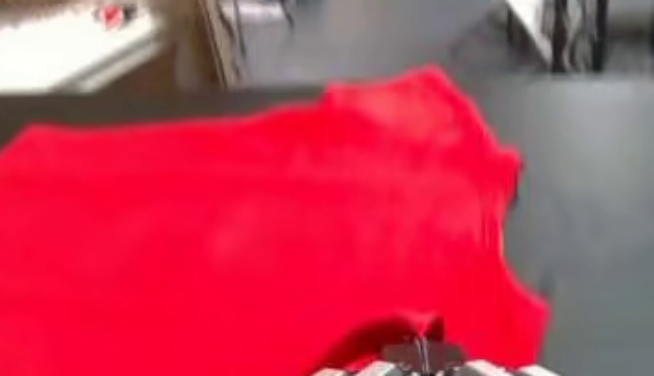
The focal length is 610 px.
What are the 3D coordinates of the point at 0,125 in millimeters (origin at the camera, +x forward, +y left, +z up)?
(765, 383, 74)

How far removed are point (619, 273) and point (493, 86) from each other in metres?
0.344

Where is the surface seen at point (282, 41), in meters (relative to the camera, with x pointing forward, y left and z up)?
(4.171, 0.284, 0.976)

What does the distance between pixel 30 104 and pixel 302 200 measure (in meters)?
0.525

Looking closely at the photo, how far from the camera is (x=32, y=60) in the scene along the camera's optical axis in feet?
3.509

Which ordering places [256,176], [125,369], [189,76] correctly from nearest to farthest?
[125,369], [256,176], [189,76]

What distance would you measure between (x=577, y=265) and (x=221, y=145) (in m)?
0.331

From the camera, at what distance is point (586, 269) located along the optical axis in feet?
1.219

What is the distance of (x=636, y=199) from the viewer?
0.432 metres

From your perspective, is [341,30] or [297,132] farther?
[341,30]

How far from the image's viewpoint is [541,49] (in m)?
3.026

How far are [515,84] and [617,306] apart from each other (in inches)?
14.72

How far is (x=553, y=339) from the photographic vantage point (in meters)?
0.325

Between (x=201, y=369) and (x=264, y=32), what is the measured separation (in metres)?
4.272

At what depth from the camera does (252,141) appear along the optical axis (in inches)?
22.41

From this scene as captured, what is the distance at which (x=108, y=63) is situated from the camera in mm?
1109

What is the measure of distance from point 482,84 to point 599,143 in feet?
0.622

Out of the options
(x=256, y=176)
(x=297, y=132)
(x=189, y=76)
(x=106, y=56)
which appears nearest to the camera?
(x=256, y=176)

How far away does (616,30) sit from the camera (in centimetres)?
329.6

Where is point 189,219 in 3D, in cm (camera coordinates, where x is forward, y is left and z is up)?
(46.0, 9.9, -2.4)

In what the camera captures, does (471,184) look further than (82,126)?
No

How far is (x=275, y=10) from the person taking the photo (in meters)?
4.864

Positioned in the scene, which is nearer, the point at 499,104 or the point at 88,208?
the point at 88,208
